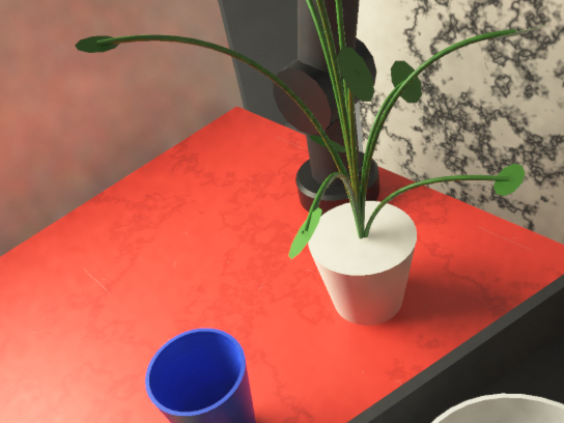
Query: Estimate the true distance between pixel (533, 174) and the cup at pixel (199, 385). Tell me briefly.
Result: approx 26.9 inches
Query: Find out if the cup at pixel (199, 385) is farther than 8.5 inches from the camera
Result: Yes
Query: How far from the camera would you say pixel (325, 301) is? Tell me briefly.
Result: 22.9 inches.
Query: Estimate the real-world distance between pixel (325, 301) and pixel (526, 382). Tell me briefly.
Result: roughly 7.7 inches
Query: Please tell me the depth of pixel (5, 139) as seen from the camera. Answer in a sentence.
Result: The camera is 26.6 inches from pixel (5, 139).
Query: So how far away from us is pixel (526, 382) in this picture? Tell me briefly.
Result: Somewhere near 18.8 inches.
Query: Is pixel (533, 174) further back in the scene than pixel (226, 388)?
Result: Yes
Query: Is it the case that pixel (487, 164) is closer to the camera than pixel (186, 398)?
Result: No
